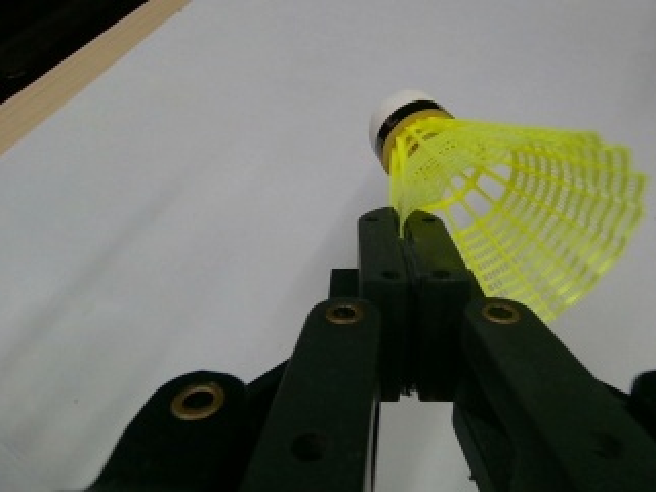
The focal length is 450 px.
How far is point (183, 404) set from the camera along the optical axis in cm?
5.9

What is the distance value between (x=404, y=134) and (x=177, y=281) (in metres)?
0.141

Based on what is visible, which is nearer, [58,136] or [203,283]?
[203,283]

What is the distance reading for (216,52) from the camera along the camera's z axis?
1.077 ft

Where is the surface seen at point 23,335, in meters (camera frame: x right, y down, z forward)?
(-0.135, 0.040, 0.209)

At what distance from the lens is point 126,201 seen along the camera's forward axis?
9.83 inches

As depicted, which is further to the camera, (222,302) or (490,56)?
(490,56)

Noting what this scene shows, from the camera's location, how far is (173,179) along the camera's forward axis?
10.03 inches

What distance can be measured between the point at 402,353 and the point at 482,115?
20.3cm

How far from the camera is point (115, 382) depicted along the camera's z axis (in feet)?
0.616

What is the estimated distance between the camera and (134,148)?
0.277 metres

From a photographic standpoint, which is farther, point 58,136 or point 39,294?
point 58,136

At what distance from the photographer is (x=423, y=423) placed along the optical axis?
0.514 ft

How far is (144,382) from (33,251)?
0.107 metres

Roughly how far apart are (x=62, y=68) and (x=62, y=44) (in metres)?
0.655

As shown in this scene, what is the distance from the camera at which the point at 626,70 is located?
24.7 centimetres

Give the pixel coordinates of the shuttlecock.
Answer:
(505, 216)

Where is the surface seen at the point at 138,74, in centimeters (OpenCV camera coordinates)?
(-13.2, -12.0, 32.4)
